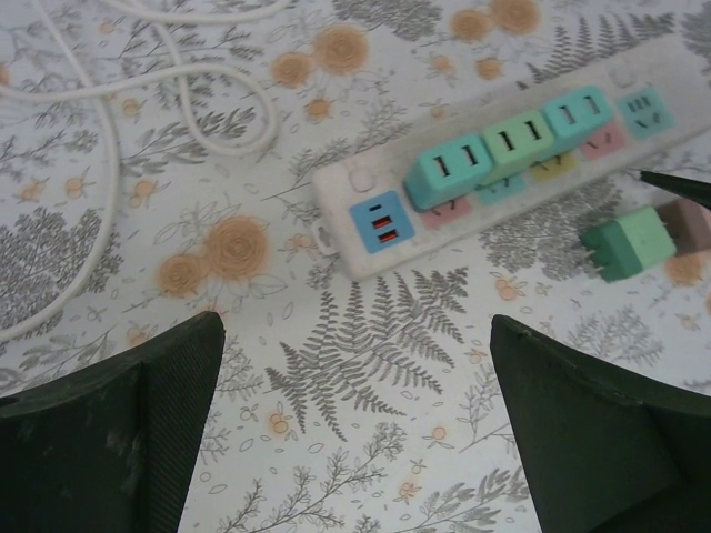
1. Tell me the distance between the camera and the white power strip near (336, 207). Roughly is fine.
The camera is 28 centimetres from the white power strip near (336, 207).
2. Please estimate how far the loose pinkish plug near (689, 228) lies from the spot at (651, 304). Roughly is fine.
Close to 6 centimetres.
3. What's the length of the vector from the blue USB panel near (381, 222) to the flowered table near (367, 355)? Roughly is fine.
Approximately 9 centimetres.
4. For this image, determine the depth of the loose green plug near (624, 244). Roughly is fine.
Around 30 centimetres.
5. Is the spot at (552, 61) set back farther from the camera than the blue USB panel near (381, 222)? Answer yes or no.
yes
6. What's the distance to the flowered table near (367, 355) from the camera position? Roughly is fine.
Approximately 30 centimetres.
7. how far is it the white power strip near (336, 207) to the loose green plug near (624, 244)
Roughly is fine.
They're about 20 centimetres apart.
